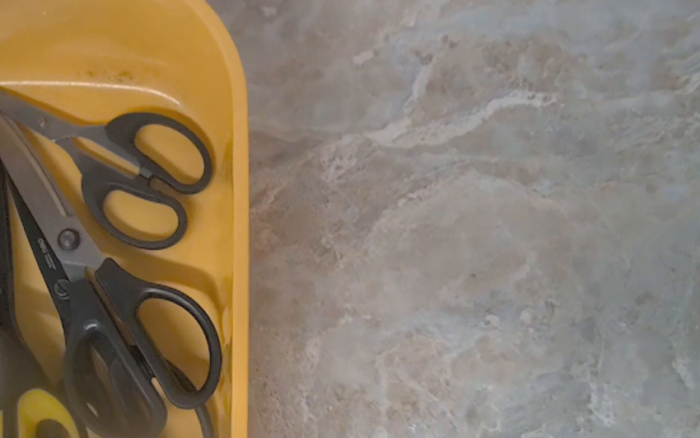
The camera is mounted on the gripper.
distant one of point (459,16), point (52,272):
point (459,16)
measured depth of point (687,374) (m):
0.269
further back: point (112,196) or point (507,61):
point (507,61)
